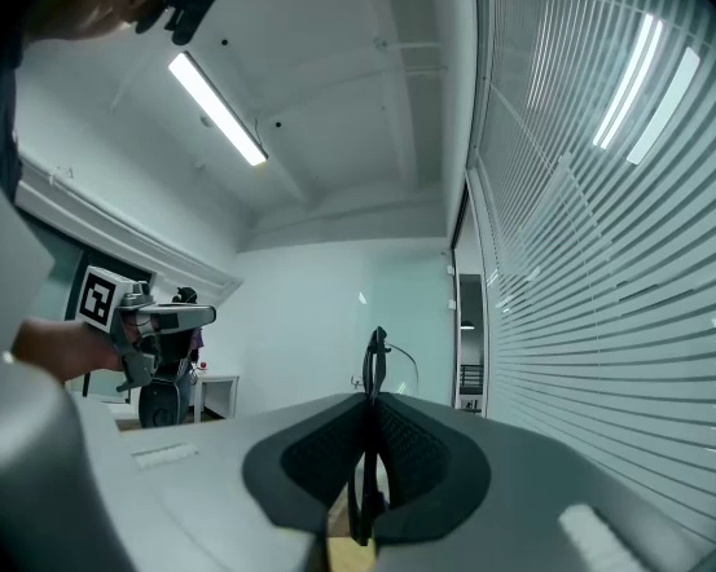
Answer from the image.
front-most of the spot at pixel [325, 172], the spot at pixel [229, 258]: The spot at pixel [325, 172].
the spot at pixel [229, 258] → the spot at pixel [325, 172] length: 6.3 ft.
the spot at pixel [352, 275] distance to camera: 6.7 ft.
